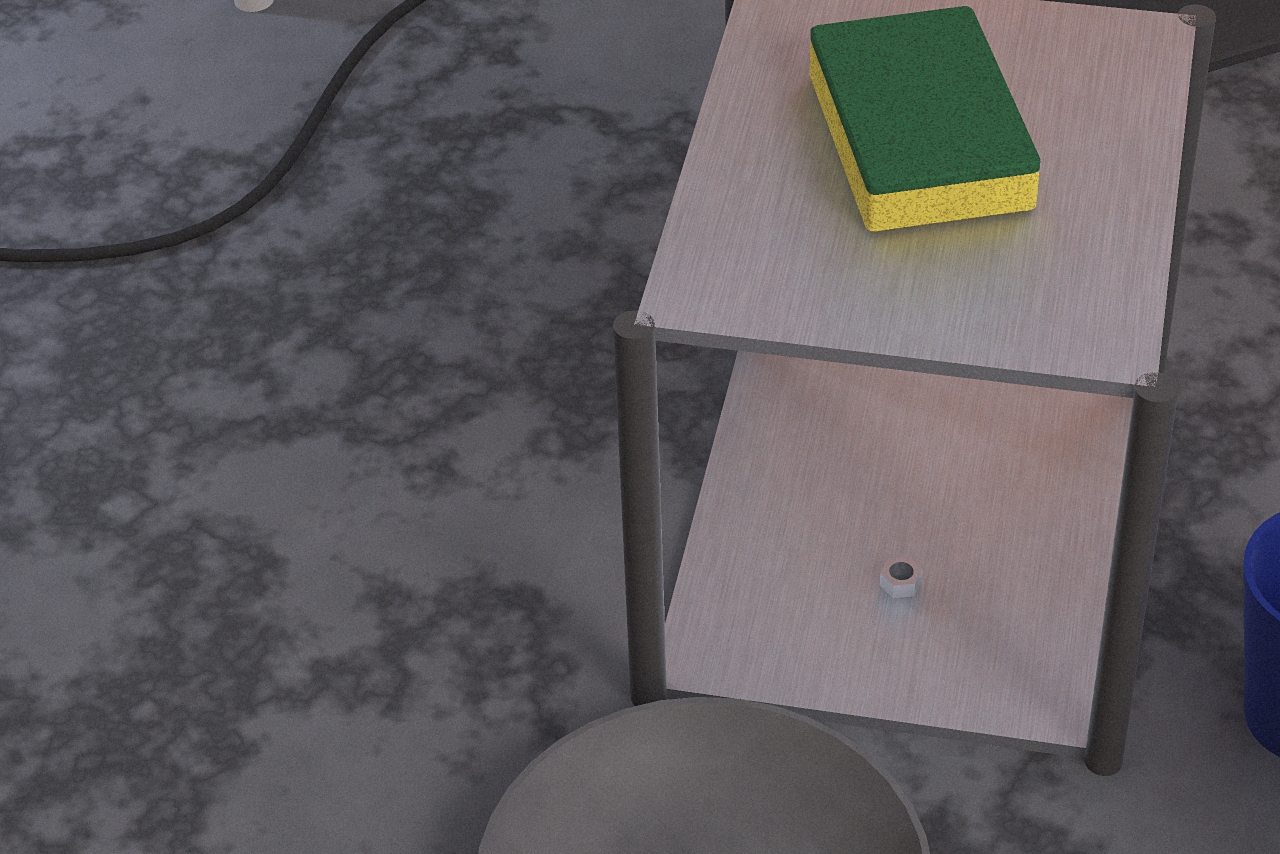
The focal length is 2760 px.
1. Is the sponge located at [922, 119] at less than 61 cm from the camera? Answer yes or no.
no
2. How far does the camera sit from the spot at [1209, 269]?
135 cm
3. The spot at [673, 355] vs the spot at [650, 608]: is the first one nearer the camera? Answer yes or no.
no
4. How much distance separates the camera from the nut located at [903, 569]?
120 cm
5. Q: distance between the sponge located at [922, 119] and the nut located at [903, 569]?
23 cm
